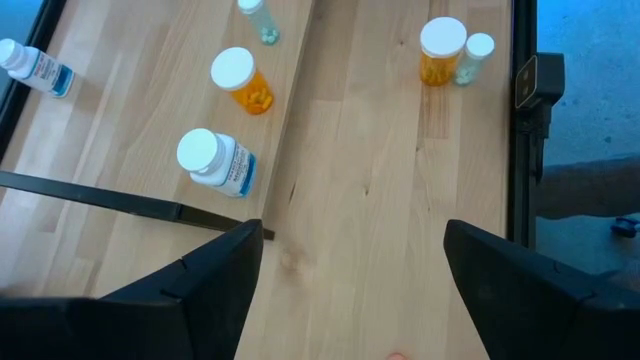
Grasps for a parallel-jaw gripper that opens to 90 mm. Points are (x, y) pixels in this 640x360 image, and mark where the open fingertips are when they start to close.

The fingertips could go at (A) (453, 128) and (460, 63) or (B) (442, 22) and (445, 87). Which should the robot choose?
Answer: B

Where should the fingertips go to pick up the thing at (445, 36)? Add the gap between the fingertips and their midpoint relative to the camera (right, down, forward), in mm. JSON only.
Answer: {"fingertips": [[411, 51], [495, 59]], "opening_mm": 88, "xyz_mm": [142, -140, 353]}

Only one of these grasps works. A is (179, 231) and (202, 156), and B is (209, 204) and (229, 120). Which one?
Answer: B

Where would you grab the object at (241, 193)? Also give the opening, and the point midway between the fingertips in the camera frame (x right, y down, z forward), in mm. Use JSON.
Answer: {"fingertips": [[184, 181], [245, 133]], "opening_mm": 74, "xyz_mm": [-103, -24, 309]}

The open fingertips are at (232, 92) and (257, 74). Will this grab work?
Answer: No

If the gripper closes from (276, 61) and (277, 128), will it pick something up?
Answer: No

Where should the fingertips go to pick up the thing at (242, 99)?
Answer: [[220, 102], [269, 64]]

